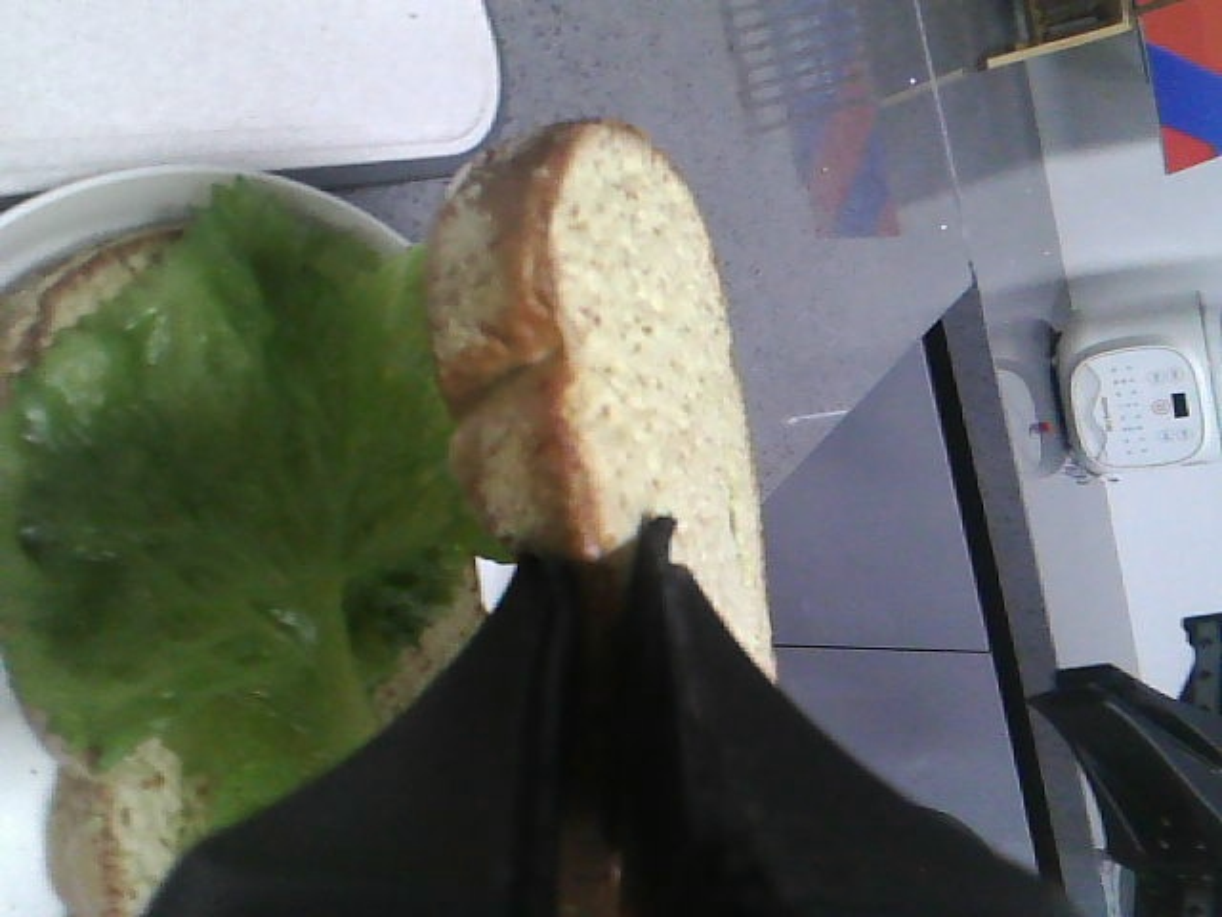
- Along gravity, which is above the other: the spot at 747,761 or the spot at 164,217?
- the spot at 747,761
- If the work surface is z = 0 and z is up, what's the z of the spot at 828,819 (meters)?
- 0.17 meters
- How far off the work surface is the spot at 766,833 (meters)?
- 0.17 meters
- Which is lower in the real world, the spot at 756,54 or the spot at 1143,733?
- the spot at 756,54
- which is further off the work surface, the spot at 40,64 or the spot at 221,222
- the spot at 221,222
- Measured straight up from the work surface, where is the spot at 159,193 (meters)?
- 0.02 meters
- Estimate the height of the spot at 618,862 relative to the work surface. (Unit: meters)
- 0.13 meters
